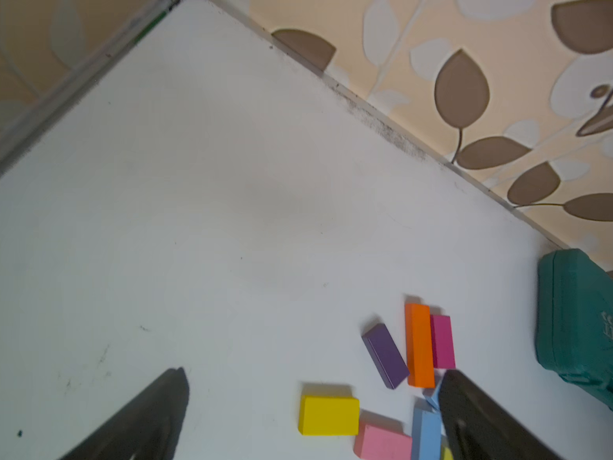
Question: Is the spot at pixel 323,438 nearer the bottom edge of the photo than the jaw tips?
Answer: yes

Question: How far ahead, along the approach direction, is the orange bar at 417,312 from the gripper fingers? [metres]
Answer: 0.189 metres

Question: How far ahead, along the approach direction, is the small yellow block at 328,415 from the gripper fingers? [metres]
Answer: 0.092 metres

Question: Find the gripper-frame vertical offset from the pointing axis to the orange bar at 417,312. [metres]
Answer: 0.142 metres down

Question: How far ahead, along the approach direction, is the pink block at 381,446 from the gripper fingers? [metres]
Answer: 0.085 metres

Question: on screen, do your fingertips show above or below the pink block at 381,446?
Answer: above

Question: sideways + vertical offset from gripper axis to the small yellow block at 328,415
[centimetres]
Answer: 1.5 centimetres to the right, then 17.7 centimetres down

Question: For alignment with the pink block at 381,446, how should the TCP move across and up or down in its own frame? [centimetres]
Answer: 6.9 centimetres to the right, then 21.5 centimetres down

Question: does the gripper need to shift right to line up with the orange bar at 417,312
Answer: yes

